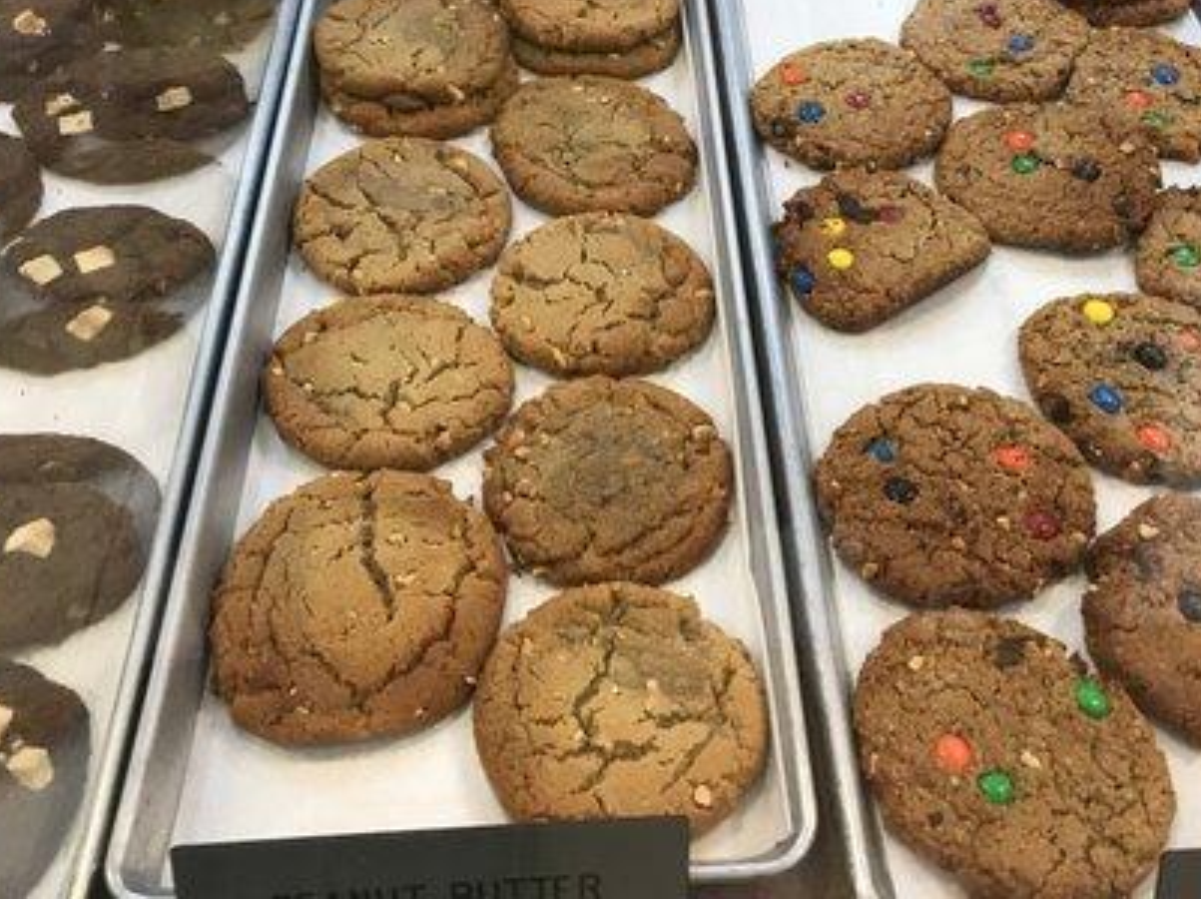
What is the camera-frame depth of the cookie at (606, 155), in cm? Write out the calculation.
Edge pixels: (490, 146), (696, 146)
Physical span parallel to the image plane ≈ 9.5 cm
Span in pixels = 696 − 490 = 206 px
Focal length ≈ 1240 px
Distance from the camera = focal length × physical span ÷ span in pixels = 1240 × 9.5 ÷ 206 = 57.2 cm
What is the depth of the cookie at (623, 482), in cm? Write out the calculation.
Edge pixels: (481, 482), (734, 482)
Physical span parallel to the image plane ≈ 9.3 cm
Span in pixels = 734 − 481 = 253 px
Distance from the camera = focal length × physical span ÷ span in pixels = 1240 × 9.3 ÷ 253 = 45.6 cm
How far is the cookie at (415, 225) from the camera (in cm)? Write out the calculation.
Edge pixels: (291, 215), (513, 215)
Physical span parallel to the image plane ≈ 9.7 cm
Span in pixels = 513 − 291 = 222 px
Distance from the camera = focal length × physical span ÷ span in pixels = 1240 × 9.7 ÷ 222 = 54.2 cm
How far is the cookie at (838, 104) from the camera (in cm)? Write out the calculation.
Edge pixels: (749, 106), (953, 102)
Physical span parallel to the image plane ≈ 10.0 cm
Span in pixels = √((953 − 749)² + (106 − 102)²) = 204 px
Distance from the camera = focal length × physical span ÷ span in pixels = 1240 × 10.0 ÷ 204 = 60.8 cm
